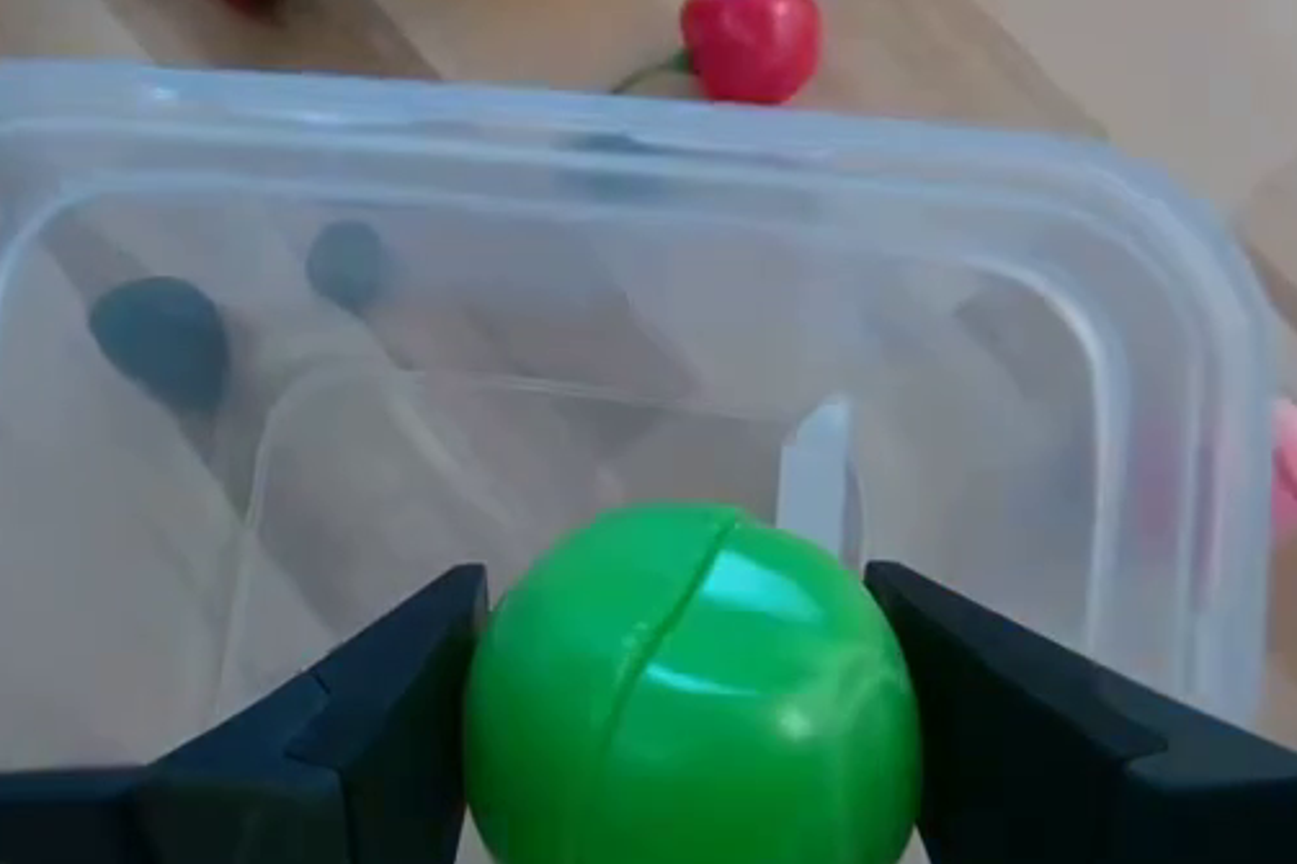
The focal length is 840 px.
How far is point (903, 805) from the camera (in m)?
0.079
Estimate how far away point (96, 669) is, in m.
0.162
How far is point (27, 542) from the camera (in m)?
0.165
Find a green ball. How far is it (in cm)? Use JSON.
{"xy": [687, 715], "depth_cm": 7.3}
